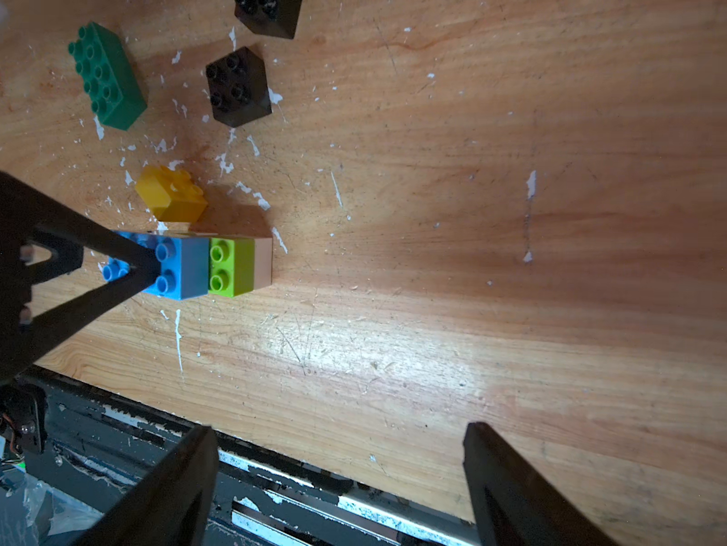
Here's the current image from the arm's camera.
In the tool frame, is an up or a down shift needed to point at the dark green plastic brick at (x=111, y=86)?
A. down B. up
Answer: B. up
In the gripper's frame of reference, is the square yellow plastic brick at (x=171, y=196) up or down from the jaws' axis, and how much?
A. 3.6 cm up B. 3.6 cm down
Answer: A. 3.6 cm up
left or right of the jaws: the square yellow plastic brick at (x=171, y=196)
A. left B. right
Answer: A. left
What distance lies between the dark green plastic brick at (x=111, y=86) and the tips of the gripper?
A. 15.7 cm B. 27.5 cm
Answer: B. 27.5 cm
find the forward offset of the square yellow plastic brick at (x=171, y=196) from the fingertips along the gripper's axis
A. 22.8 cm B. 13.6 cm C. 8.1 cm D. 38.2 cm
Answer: B. 13.6 cm
